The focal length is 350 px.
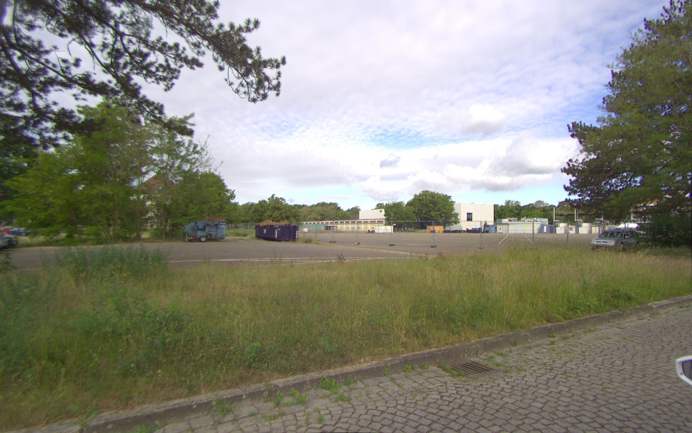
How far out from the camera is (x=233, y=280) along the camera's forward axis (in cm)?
754

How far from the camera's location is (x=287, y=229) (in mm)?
35137

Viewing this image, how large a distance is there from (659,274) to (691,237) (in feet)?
55.6

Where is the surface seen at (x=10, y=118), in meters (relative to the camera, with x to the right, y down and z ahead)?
(-10.66, -3.03, 11.20)

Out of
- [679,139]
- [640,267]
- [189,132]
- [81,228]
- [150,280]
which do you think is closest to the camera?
[150,280]

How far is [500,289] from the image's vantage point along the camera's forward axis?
667 cm

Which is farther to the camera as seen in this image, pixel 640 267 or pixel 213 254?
pixel 213 254

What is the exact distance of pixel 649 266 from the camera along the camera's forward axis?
831cm

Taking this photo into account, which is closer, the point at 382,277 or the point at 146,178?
the point at 382,277

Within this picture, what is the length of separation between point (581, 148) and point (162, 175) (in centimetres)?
3172

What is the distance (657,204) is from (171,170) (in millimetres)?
33594

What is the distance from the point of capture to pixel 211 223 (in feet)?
104

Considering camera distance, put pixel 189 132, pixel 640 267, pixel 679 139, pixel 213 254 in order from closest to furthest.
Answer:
pixel 640 267, pixel 189 132, pixel 213 254, pixel 679 139

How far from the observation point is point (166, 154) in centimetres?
2695

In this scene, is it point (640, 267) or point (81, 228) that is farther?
point (81, 228)

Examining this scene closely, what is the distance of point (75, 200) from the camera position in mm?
25522

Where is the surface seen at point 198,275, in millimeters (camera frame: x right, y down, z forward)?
(-3348, 1208, 7882)

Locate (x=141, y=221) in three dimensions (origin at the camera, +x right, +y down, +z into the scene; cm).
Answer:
(-1608, 16, 2750)

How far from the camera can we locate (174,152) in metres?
27.5

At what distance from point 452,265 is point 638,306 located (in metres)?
3.74

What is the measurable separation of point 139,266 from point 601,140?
2714cm

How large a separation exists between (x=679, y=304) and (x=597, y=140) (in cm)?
1983

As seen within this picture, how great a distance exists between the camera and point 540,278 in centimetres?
710
